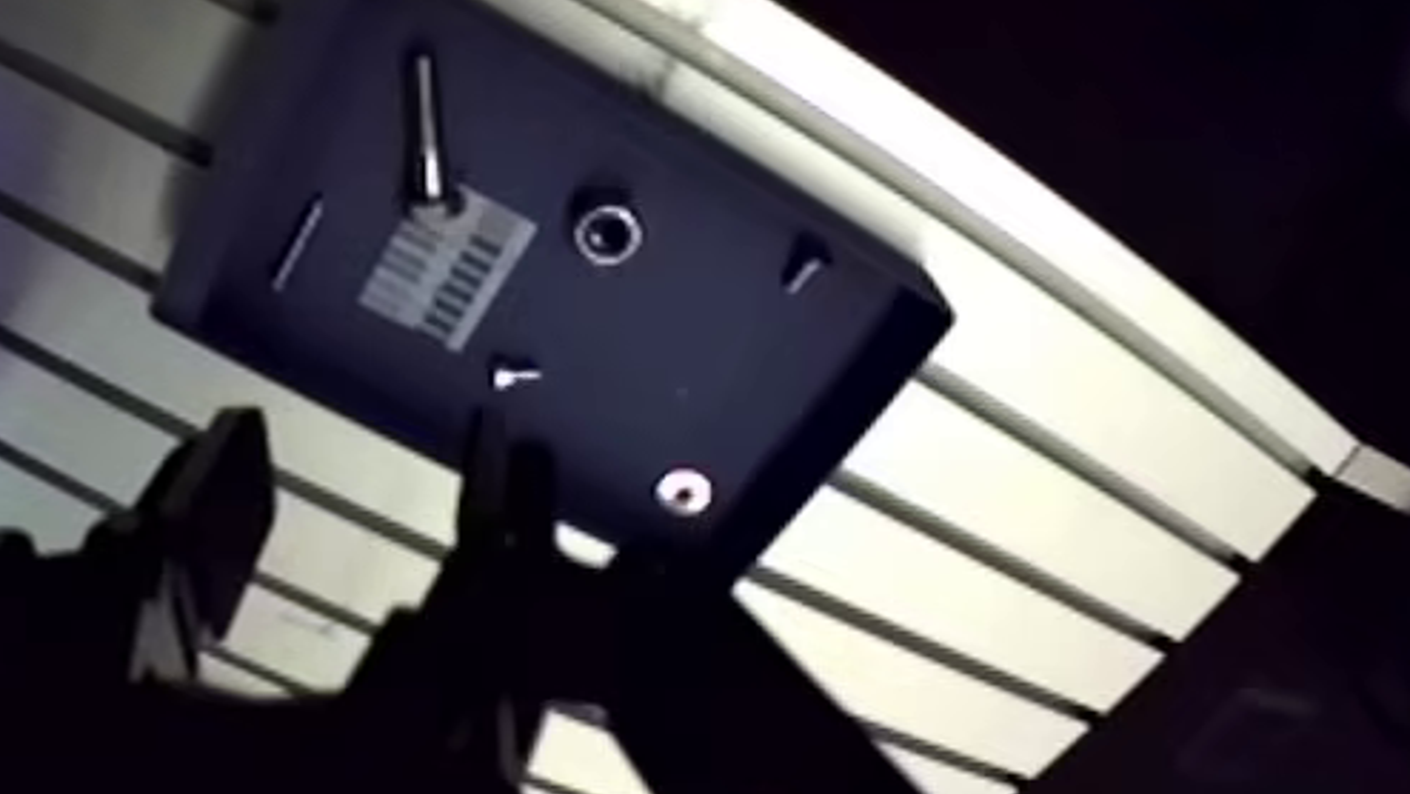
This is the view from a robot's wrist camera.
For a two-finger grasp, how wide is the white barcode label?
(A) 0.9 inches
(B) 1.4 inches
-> B
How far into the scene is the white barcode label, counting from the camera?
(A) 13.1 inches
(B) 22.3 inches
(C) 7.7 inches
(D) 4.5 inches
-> A
